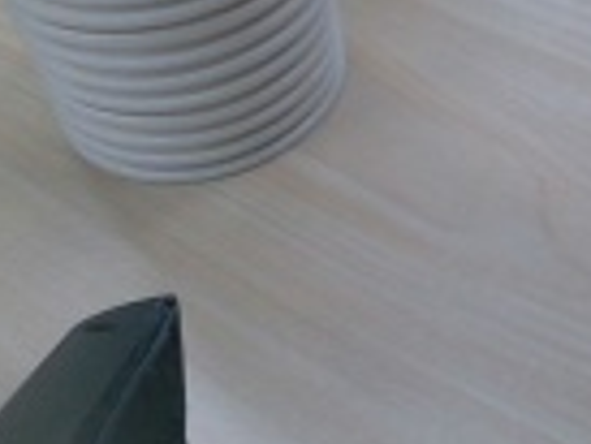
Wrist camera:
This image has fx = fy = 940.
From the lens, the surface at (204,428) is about 174 millimetres away.
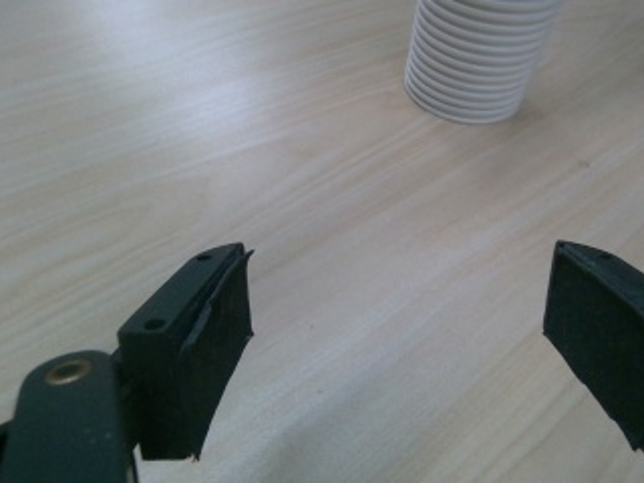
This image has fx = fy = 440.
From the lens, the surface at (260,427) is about 145 millimetres away.
